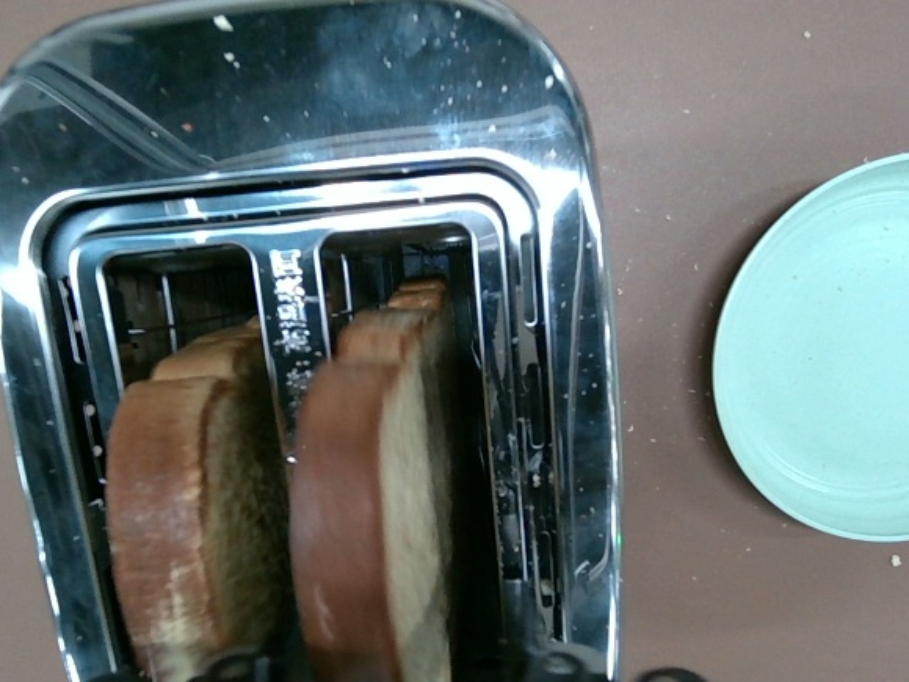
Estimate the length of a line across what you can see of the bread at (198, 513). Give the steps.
True size ≈ 6.9 cm
Edges: (179, 352), (215, 652)
Size in pixels = √((215 - 179)² + (652 - 352)²) = 302 px
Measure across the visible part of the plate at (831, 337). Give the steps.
True size ≈ 18.3 cm
Edges: (830, 182), (830, 532)
Size in pixels = 532 - 182 = 350 px
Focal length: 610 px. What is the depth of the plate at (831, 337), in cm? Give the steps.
Distance from the camera = focal length · true size / size in pixels = 610 · 18.3 / 350 = 31.9 cm
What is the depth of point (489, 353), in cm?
14.7
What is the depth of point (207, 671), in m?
0.115
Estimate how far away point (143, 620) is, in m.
0.118
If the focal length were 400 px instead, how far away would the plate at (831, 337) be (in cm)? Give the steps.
Distance from the camera = focal length · true size / size in pixels = 400 · 18.3 / 350 = 20.9 cm
